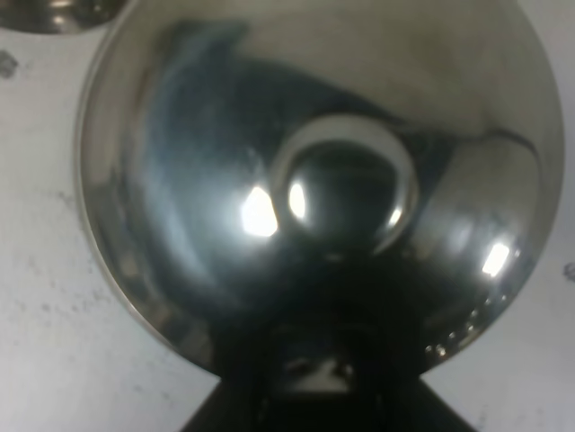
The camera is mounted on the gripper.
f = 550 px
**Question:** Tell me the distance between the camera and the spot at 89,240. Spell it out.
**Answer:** Twenty-one centimetres

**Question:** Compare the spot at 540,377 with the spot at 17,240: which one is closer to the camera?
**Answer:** The spot at 17,240

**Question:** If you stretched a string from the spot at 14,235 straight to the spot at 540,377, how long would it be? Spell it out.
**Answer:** Twenty-two centimetres

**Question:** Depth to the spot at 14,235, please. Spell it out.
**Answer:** Twenty centimetres

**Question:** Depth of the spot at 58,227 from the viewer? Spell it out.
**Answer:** Twenty centimetres

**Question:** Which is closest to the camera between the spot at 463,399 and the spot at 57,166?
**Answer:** The spot at 57,166

